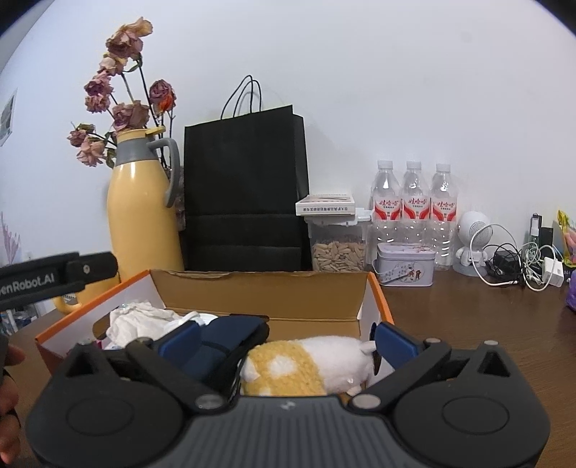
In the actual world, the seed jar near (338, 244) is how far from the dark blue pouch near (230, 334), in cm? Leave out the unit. 29.5
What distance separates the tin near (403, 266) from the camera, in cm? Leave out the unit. 44.1
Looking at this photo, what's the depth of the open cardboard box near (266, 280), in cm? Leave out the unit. 35.0
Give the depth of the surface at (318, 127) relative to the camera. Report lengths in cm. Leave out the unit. 53.8
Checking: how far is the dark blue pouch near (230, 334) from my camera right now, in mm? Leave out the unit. 224
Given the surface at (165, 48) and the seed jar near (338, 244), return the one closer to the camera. seed jar near (338, 244)
